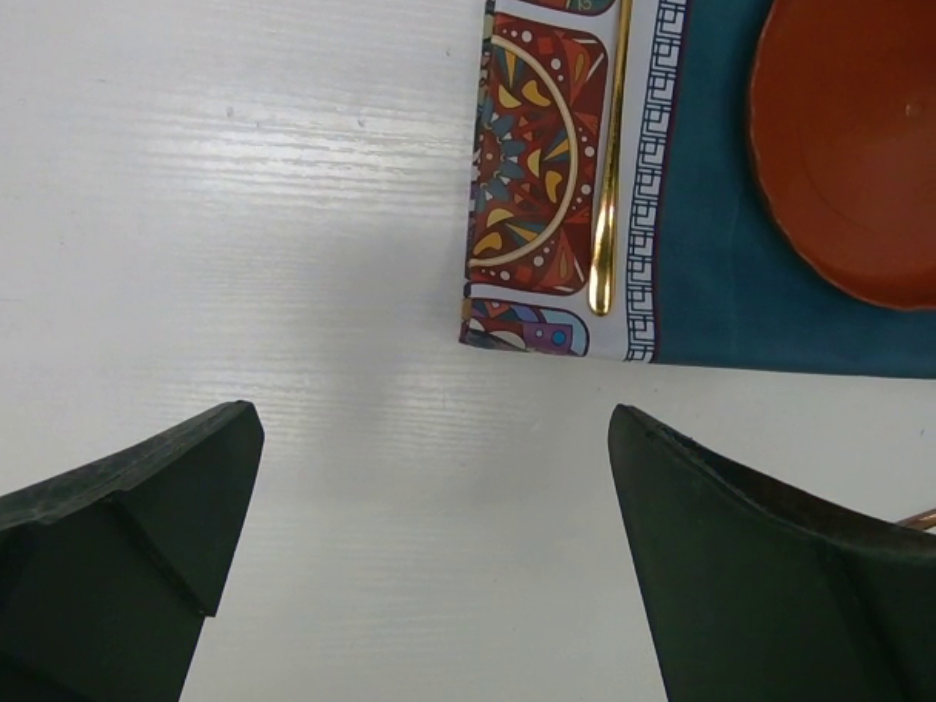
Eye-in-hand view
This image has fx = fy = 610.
depth to the gold utensil at 605,230: 0.258 meters
the red plate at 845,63 distance from fingertips: 0.249 meters
the gold utensil at 605,230 side relative to gripper (left/right): right
